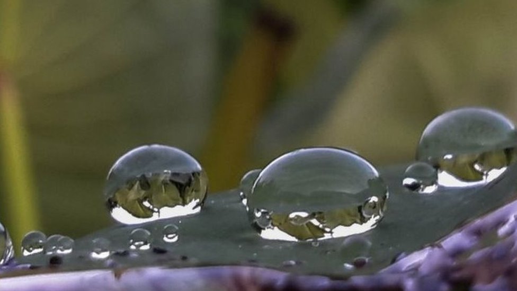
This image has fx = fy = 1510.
Of the yellow plant stem near <244, 100> and the tiny water bead near <317, 196>, the more remote from the camera is the yellow plant stem.
From the lens, point <500, 139> is about 0.063 m away.
The Euclidean distance from point <98, 10> to the yellow plant stem near <244, 100> measures 0.024 m.
The distance of the tiny water bead near <317, 196> from point <388, 120> is about 0.112 m.
